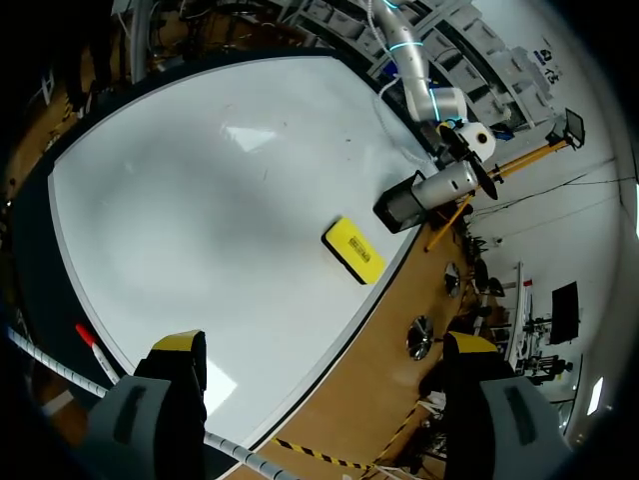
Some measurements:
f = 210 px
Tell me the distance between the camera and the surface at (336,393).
103.7 cm
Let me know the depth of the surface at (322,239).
32.7 cm
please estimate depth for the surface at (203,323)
21.5 cm
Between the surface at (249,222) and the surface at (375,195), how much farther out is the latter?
13.6 cm
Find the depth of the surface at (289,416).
23.2 cm
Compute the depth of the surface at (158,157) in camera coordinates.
22.3 cm
